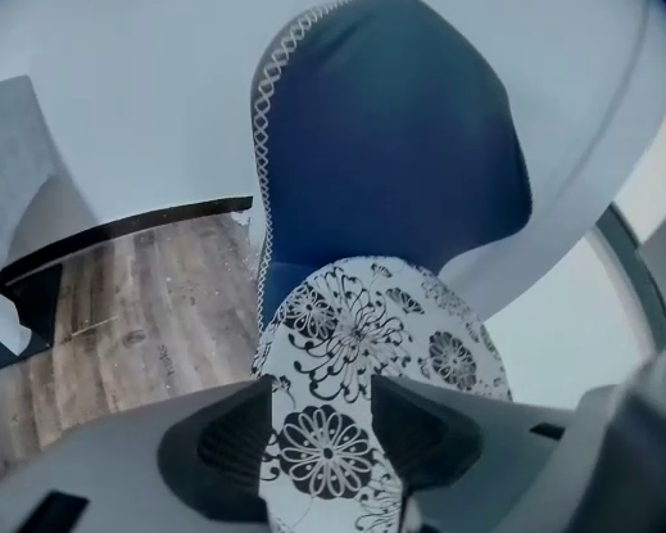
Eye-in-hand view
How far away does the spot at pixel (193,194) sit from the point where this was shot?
96.9cm
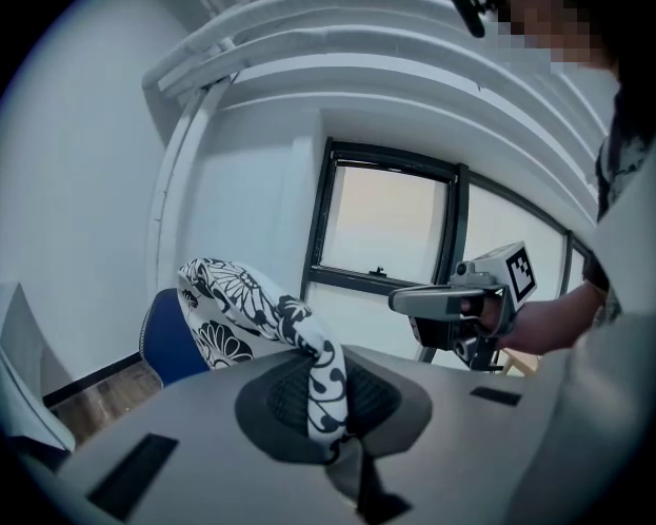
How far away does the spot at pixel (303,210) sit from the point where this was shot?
76.4cm
